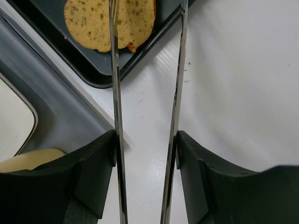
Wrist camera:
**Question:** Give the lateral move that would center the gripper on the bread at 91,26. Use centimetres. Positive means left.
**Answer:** 6.8

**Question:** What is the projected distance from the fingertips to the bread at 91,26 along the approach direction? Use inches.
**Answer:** 5.2

